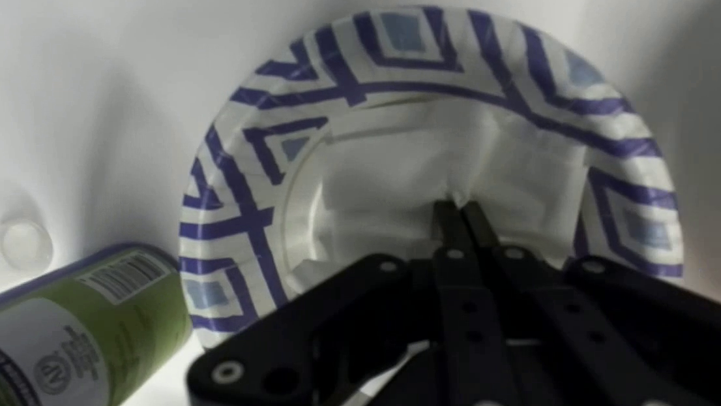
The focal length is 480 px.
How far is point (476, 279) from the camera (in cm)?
11.4
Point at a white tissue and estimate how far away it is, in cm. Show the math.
Pixel: (415, 154)
Opposite edges: (322, 183), (585, 173)
Apparent size = sqrt((585 - 322)**2 + (183 - 173)**2) = 263 px
Physical size ~ 9.0 cm
Depth = focal length * physical size / apparent size = 480 * 9.0 / 263 = 16.4 cm
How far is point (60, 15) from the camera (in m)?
0.185
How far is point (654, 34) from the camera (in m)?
0.162
